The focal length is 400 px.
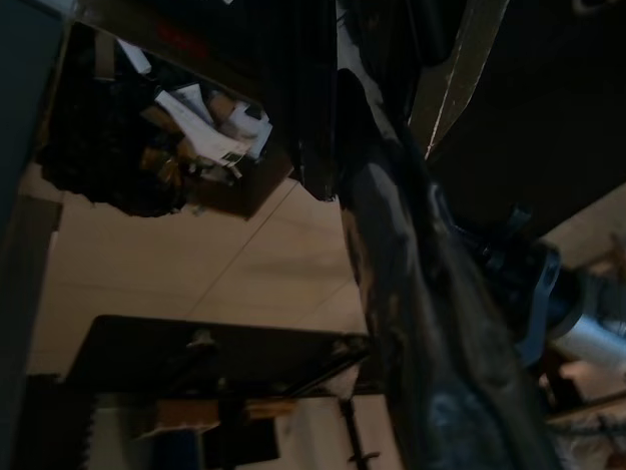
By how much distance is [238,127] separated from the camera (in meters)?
0.814

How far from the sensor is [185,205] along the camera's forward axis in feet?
2.889

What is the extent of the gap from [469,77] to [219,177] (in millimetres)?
894

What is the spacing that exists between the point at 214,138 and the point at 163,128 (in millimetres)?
92

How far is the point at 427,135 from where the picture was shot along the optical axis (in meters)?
0.067

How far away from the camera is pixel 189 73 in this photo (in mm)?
714

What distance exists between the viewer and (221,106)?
2.501 ft

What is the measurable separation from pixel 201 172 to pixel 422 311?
33.19 inches

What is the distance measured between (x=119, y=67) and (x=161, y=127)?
0.115m

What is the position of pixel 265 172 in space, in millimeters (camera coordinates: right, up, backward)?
(-112, 147, -946)

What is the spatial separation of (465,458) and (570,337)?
0.929 ft

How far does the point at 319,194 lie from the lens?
83mm

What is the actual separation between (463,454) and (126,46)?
0.777m

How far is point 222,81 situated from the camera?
72.1 cm

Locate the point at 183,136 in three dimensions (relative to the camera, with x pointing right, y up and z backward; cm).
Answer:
(-25.0, 18.9, -76.6)

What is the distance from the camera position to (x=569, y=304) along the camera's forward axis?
0.269 metres

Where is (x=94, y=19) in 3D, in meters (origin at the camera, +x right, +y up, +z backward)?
(-0.323, 0.319, -0.588)

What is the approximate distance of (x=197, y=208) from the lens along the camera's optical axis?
888 millimetres
